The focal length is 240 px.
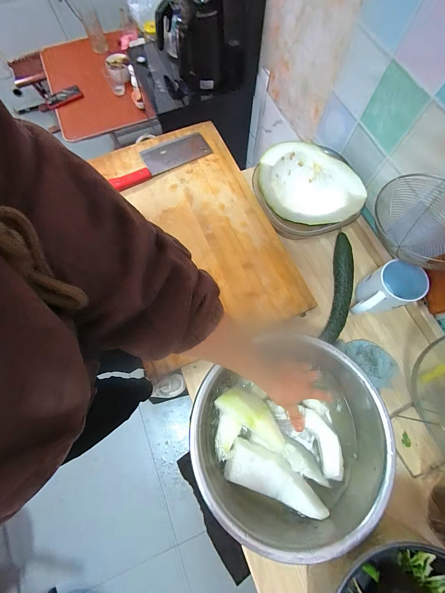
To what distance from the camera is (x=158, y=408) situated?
1.12m

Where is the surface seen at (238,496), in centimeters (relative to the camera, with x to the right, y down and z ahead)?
(2.5, 30.1, 36.1)

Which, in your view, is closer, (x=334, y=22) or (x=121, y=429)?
(x=334, y=22)

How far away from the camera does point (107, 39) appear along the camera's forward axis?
1.21 meters

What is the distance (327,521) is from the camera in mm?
342

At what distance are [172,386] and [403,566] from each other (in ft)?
2.88

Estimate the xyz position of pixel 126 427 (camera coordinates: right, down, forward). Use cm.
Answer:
(-43.3, 59.2, 108.1)

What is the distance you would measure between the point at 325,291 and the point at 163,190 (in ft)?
1.43

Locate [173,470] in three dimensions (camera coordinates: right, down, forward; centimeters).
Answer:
(-21.2, 75.7, 104.1)

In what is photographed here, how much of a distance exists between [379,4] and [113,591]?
1.80 meters

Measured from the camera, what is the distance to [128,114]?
42.84 inches

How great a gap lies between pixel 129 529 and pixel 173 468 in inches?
10.68

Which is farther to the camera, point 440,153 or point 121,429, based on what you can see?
point 121,429

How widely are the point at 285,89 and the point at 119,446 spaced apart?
4.690 feet

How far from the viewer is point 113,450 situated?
1045mm

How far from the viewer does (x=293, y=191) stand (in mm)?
542

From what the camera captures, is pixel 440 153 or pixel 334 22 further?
pixel 334 22

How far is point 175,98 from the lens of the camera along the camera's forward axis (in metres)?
0.87

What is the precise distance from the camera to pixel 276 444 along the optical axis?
39.2cm

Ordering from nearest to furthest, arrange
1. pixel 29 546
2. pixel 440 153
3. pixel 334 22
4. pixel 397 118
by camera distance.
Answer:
pixel 440 153, pixel 397 118, pixel 334 22, pixel 29 546

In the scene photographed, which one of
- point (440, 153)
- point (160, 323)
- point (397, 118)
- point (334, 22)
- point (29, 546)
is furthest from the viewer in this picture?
point (29, 546)

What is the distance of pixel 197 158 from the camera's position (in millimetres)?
589

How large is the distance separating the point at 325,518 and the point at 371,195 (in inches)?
22.58
